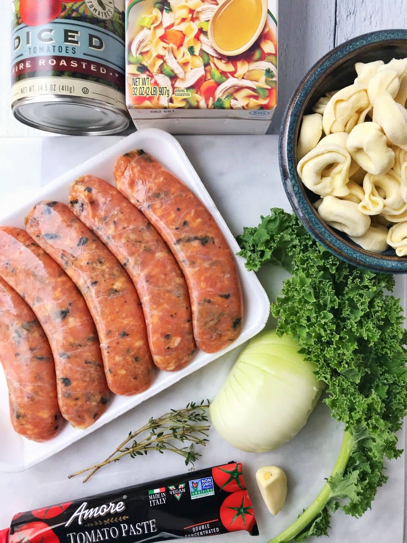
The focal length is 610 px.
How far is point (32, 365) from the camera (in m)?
0.390
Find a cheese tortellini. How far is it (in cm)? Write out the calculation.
Location: (325, 170)
Edge pixels: (309, 151), (348, 193)
Size in pixels = sqrt((348 - 309)^2 + (193 - 151)^2) = 57 px
Real size ≈ 3.0 cm
Depth = focal length * real size / size in pixels = 610 * 3.0 / 57 = 32.1 cm
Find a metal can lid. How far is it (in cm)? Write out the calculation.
Location: (71, 115)
Edge pixels: (12, 110), (129, 120)
Size in pixels = sqrt((129 - 12)^2 + (120 - 110)^2) = 117 px
Real size ≈ 7.4 cm
Depth = focal length * real size / size in pixels = 610 * 7.4 / 117 = 38.6 cm
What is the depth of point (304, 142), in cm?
33.4
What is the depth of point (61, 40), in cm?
34.8
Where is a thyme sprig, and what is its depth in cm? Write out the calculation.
Location: (164, 436)
Edge pixels: (68, 476), (207, 419)
Size in pixels = sqrt((207 - 68)^2 + (476 - 419)^2) = 150 px
Real size ≈ 10.2 cm
Depth = focal length * real size / size in pixels = 610 * 10.2 / 150 = 41.5 cm
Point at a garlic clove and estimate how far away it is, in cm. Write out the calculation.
Location: (272, 487)
Edge pixels: (267, 466), (277, 512)
Size in pixels = sqrt((277 - 267)^2 + (512 - 466)^2) = 47 px
Real size ≈ 3.2 cm
Depth = focal length * real size / size in pixels = 610 * 3.2 / 47 = 41.5 cm
